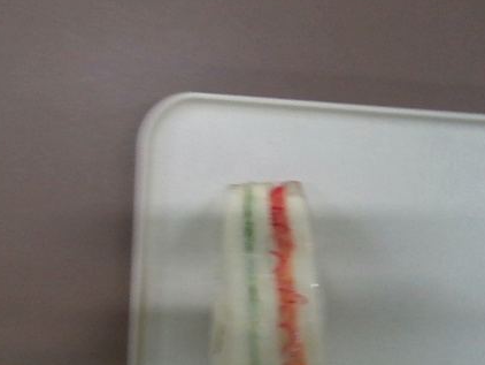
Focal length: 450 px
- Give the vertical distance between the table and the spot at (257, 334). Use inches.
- Approx. 3.2 inches
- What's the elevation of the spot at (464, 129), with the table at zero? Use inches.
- Approx. 0.0 inches
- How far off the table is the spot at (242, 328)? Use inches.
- Approx. 3.1 inches
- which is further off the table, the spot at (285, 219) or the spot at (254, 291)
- The spot at (254, 291)
